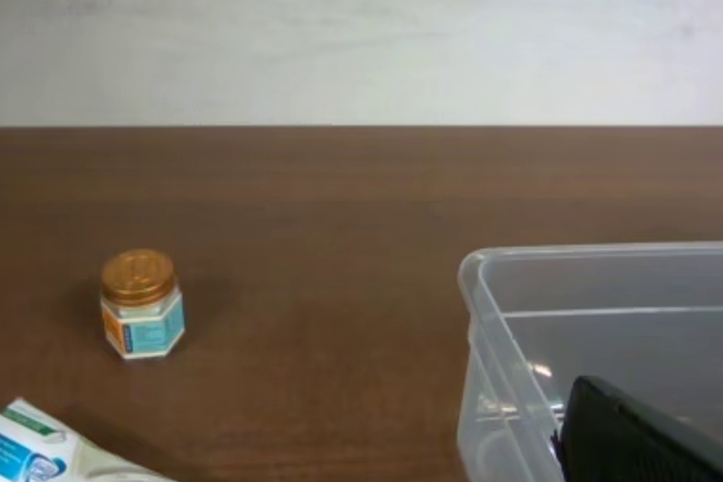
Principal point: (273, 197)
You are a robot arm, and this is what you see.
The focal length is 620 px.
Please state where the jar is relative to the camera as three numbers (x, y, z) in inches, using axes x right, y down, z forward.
-2.7, 2.0, 12.7
